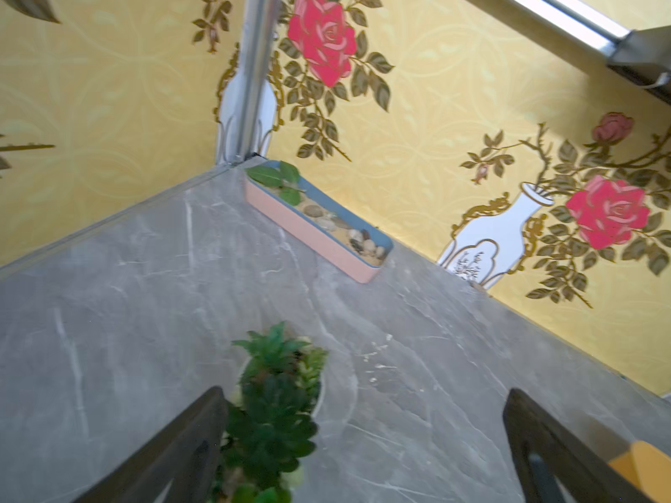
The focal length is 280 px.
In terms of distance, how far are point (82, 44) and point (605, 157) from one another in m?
0.689

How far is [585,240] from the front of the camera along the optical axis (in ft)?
1.559

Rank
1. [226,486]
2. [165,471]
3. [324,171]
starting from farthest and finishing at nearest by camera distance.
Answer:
[324,171], [226,486], [165,471]

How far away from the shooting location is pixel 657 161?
38.5 centimetres

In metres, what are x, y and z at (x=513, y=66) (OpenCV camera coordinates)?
(0.269, -0.262, 0.398)

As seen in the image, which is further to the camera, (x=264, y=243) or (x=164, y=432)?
(x=264, y=243)

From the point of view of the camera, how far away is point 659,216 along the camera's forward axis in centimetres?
41.6

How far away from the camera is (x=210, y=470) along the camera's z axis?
0.094m

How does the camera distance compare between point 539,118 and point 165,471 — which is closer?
point 165,471

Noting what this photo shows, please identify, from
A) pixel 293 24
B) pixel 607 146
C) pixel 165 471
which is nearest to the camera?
pixel 165 471

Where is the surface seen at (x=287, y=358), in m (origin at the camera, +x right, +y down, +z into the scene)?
(-0.042, 0.090, 0.265)

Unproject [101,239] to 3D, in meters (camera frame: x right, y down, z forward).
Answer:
(-0.271, -0.014, 0.357)

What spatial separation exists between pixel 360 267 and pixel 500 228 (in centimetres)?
29.9

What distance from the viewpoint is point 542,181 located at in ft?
1.497

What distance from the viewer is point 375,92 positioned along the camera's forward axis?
0.486 meters

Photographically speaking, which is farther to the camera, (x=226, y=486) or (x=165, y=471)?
(x=226, y=486)

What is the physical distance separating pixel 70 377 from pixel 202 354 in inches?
3.81

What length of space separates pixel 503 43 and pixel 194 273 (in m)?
0.523

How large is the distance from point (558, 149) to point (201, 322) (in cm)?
56.7

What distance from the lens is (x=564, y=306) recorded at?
546mm

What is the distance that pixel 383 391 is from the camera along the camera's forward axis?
34.3cm

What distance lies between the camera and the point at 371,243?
484 mm

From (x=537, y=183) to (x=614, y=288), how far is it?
0.256 metres
